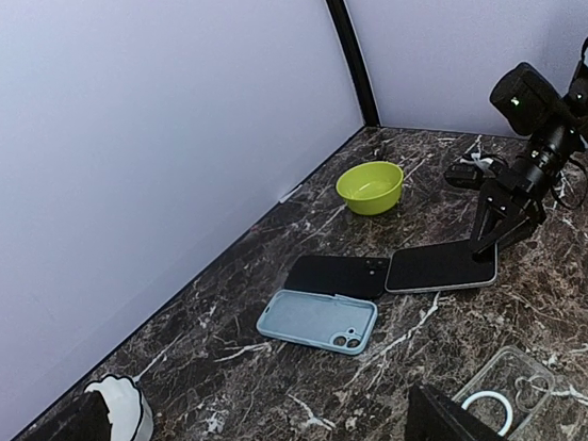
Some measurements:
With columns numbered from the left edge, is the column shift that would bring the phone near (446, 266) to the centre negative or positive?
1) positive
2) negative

2)

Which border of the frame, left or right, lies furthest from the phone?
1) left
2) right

1)

